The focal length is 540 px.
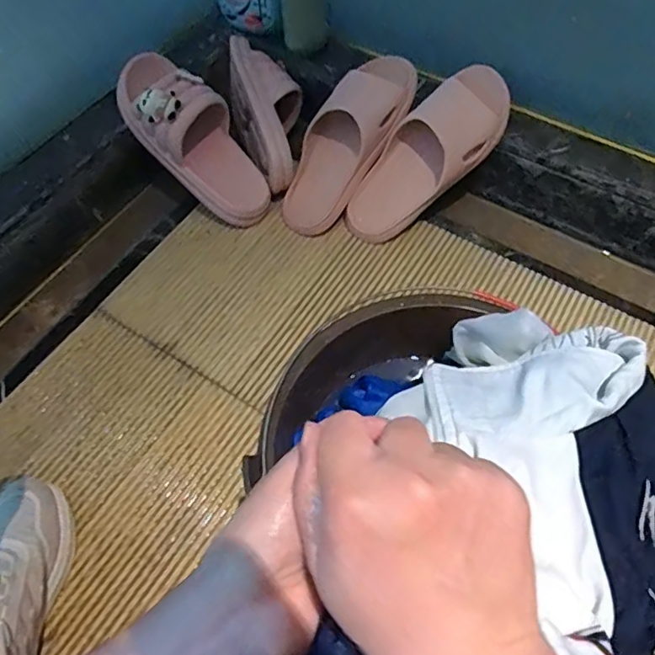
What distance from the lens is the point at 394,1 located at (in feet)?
2.300

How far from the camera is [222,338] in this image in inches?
25.56

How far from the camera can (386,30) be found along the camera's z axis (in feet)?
2.375

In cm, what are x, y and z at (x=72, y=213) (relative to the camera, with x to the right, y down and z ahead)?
(-32.7, -14.6, 68.7)

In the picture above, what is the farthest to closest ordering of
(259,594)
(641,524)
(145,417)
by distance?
1. (145,417)
2. (641,524)
3. (259,594)

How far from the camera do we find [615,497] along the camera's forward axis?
324 mm

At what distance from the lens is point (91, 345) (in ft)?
2.094

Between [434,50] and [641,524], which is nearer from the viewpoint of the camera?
[641,524]

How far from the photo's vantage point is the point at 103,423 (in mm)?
597

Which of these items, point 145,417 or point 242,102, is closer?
point 145,417

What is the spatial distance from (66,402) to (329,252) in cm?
36.5

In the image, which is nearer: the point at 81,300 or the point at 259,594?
the point at 259,594

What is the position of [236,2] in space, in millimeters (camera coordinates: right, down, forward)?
(-128, -460, 758)

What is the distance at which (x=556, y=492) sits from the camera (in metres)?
0.325

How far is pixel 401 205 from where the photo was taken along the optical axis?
0.691 meters

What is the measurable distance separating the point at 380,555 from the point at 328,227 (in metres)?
0.577

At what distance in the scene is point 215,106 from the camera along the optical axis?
26.17 inches

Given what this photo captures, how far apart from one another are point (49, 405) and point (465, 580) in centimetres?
55.1

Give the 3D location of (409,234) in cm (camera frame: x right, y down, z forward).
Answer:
(11.0, -12.4, 71.6)

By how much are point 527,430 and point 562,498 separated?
45mm

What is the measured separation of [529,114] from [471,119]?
0.086 m

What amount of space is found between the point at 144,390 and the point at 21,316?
0.199 metres

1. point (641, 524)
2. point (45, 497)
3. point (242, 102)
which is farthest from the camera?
point (242, 102)
